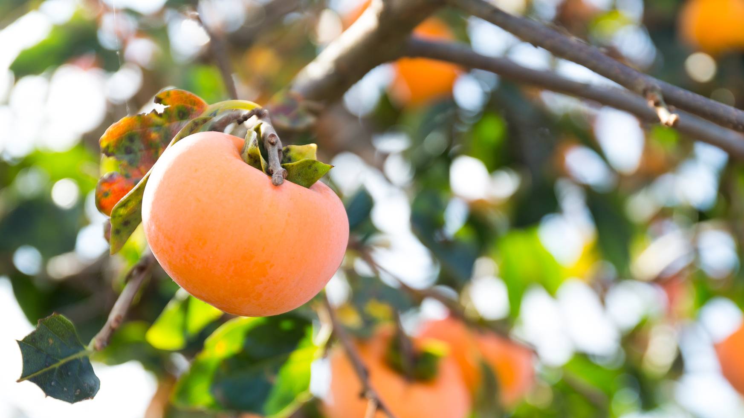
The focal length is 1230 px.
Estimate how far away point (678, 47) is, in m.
0.85
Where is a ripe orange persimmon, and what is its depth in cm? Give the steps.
Pixel: (240, 228)
Edges: (149, 181), (331, 275)
Size in the image = √((331 − 149)² + (275 − 181)²) = 205 px
True size ≈ 6.6 cm
Distance from the camera = focal length × true size ÷ size in the image = 1230 × 6.6 ÷ 205 = 39.6 cm
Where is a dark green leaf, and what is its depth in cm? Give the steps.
Pixel: (252, 367)
Edges: (174, 396), (314, 345)
Size in the image = √((314 − 174)² + (396 − 345)²) = 149 px
True size ≈ 6.7 cm
Distance from the camera = focal length × true size ÷ size in the image = 1230 × 6.7 ÷ 149 = 55.3 cm
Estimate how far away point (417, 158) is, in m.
0.84
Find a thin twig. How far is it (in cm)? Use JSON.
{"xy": [367, 384], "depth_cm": 50.2}
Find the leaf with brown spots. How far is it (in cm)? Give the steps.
Pixel: (134, 197)
Edges: (109, 252), (230, 99)
Size in the image = √((230 − 109)² + (252 − 99)²) = 195 px
True size ≈ 6.7 cm
Distance from the camera = focal length × true size ÷ size in the image = 1230 × 6.7 ÷ 195 = 42.3 cm
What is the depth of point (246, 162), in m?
0.41
